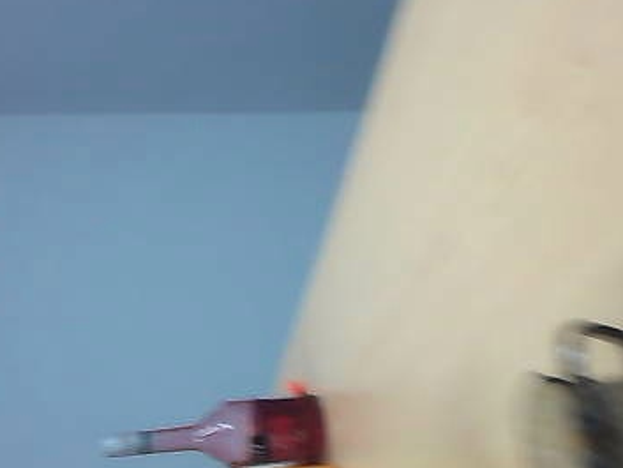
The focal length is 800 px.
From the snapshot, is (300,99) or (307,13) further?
(300,99)

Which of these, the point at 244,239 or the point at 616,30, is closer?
the point at 616,30

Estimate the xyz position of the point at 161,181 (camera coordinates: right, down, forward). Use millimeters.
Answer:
(-401, -140, 2196)

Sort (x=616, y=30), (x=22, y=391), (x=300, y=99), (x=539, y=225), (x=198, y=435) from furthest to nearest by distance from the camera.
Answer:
(x=300, y=99) → (x=22, y=391) → (x=198, y=435) → (x=539, y=225) → (x=616, y=30)

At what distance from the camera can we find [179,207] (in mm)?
2172

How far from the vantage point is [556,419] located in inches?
11.94

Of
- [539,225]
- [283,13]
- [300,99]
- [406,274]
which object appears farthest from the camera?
[300,99]

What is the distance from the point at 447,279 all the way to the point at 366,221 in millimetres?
225

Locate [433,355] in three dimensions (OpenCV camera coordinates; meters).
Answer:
(0.095, 0.095, 0.620)

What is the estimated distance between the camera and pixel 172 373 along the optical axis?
1.93 m

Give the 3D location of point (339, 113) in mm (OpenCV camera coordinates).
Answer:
(87, -362, 2467)

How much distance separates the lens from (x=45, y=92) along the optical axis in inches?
83.93

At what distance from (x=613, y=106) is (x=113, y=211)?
1.87 meters

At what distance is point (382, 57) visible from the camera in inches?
90.87

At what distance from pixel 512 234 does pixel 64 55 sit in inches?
69.91

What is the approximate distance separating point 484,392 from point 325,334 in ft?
1.71

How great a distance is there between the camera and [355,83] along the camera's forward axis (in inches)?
93.77

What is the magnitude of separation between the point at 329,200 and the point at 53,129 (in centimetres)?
75.9

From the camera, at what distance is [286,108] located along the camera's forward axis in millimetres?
2402

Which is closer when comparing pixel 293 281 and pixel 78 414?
pixel 78 414

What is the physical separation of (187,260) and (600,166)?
1788 mm

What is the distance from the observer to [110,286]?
6.580ft

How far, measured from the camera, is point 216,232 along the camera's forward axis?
7.089ft
